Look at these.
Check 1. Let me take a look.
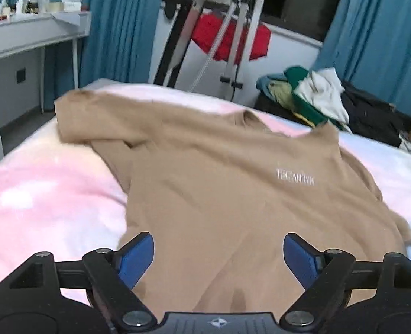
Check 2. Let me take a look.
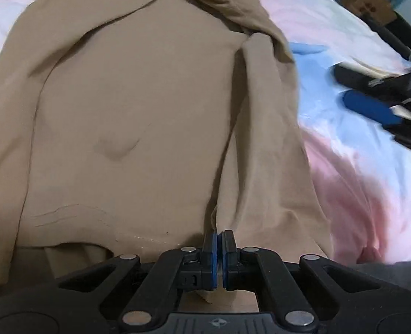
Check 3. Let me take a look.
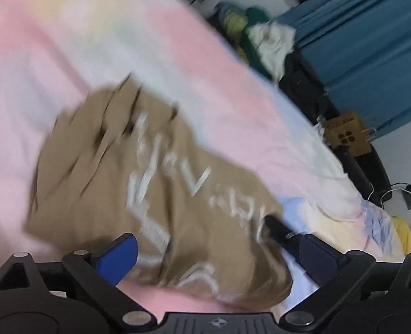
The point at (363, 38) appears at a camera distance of 5 ft.
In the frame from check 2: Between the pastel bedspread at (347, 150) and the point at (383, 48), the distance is 2 ft.
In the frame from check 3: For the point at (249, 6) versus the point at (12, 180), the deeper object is the point at (249, 6).
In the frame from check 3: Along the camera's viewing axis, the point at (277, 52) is 4 ft out.
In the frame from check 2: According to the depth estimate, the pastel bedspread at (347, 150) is 1 ft from the camera.
